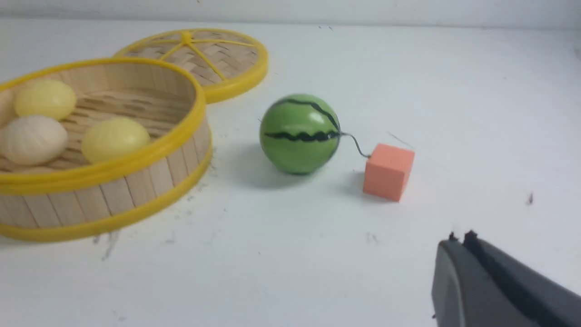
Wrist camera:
Tell me if pixel 399,225 is nearer to the camera than 16 cm. No.
pixel 276,80 further than 40 cm from cam Yes.
depth from camera for pixel 400,238
In centimeters, please. Digits only. 34
Has pixel 411,219 got more than 30 cm of space between it and the camera? Yes.
Pixel 400,238 is how far from pixel 297,79? In centimeters, please. Digits only. 31
